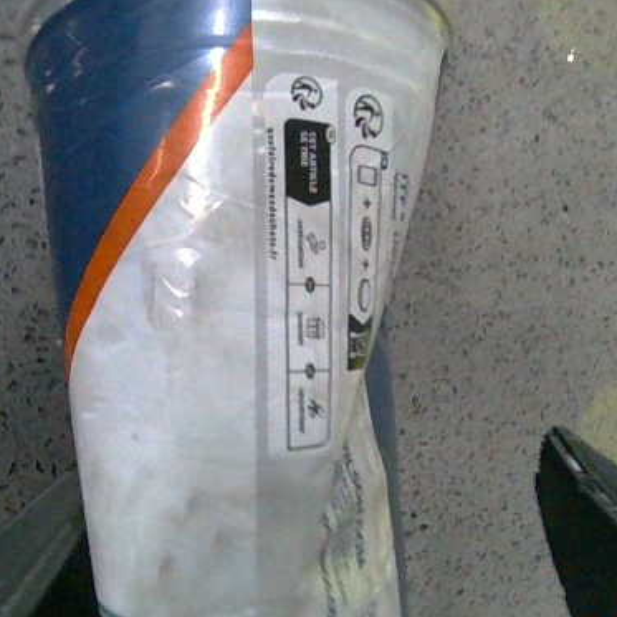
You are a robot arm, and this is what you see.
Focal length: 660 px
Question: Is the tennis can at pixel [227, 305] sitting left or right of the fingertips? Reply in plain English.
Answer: To center on the tennis can at pixel [227, 305], the arm must translate left.

